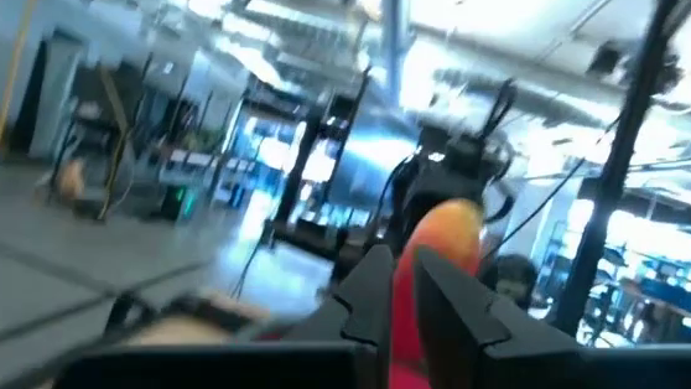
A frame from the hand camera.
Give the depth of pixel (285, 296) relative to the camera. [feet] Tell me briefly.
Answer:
11.3 ft, roughly.
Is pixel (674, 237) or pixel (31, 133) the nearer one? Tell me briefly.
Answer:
Closer: pixel (674, 237)
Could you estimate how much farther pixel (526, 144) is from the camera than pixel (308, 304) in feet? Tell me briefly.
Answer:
About 3.5 ft further away.
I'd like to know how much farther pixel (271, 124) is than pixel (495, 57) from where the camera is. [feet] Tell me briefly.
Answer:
Pixel (271, 124) is 5.2 ft farther back.
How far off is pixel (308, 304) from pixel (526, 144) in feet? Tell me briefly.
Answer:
About 9.9 ft apart.
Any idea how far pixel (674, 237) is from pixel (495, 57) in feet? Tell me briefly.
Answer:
Estimated: 9.8 ft.
